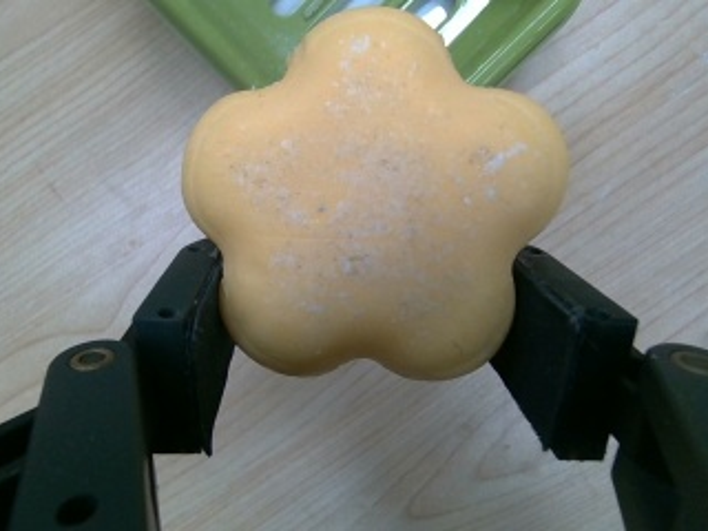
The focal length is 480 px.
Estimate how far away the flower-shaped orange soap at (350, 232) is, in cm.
7.5
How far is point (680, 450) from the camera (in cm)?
5.5
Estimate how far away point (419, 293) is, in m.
0.074
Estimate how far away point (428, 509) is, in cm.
16.9
